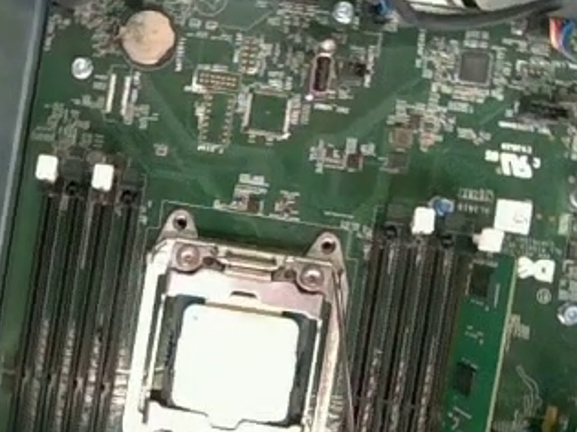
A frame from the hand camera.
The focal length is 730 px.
The small flat square cpu @ x=244, y=357 appears at a camera distance of twenty-seven centimetres.
The 3D distance between the circuit board @ x=253, y=114 and the lowered thin metal-frame cpu cover @ x=244, y=275 comes to six centimetres.
Relative to the camera, the thin metal cpu cover @ x=147, y=354 sits at a depth of twenty-seven centimetres.
The distance between the lens and the circuit board @ x=253, y=114 is twenty-seven centimetres.
From where the picture was taken, the spot at x=576, y=227 is about twenty-nine centimetres away.
The vector from the spot at x=303, y=24 to the spot at x=550, y=348 has a length of fifteen centimetres.
Seen from the camera, the lowered thin metal-frame cpu cover @ x=244, y=275 lies at a depth of twenty-seven centimetres.
